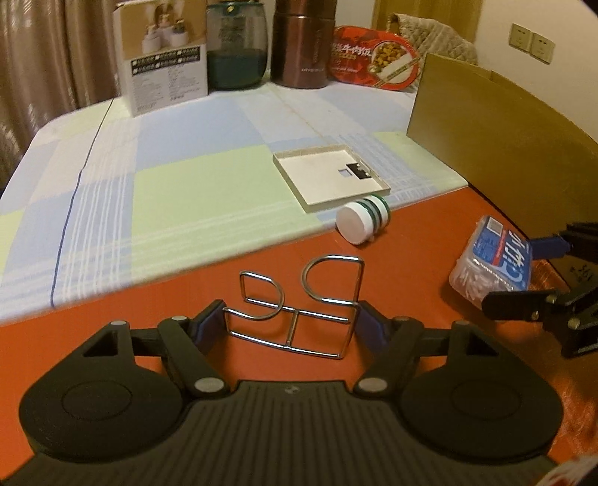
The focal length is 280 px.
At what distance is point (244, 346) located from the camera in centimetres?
14.9

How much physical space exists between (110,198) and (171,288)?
0.414 feet

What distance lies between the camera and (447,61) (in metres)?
0.242

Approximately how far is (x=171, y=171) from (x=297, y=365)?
21.3 centimetres

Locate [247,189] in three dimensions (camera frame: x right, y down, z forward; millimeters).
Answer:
(-39, -43, 241)

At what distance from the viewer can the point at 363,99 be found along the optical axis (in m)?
0.440

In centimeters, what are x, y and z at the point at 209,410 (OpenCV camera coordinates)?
(-1.8, 3.7, 5.1)

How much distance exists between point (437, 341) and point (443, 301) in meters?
0.108

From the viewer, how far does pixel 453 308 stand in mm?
173

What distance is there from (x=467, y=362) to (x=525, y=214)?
0.272 meters

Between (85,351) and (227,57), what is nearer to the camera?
(85,351)

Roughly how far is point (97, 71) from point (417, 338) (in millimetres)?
1350

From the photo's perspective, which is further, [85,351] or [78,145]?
[78,145]

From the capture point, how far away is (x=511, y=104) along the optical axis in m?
0.195

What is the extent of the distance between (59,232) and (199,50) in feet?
1.055

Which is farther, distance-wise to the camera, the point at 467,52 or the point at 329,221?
the point at 467,52

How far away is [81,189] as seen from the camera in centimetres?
22.7

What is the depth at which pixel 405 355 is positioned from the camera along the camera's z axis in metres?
0.073

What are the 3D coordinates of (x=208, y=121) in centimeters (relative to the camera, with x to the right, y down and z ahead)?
(-10.9, -15.2, 33.1)

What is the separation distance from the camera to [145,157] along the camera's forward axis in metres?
0.268

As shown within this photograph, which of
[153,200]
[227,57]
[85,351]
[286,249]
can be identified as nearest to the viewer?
[85,351]

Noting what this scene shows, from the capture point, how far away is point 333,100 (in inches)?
16.47

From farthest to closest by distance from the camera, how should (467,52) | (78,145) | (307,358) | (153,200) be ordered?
(467,52), (78,145), (153,200), (307,358)
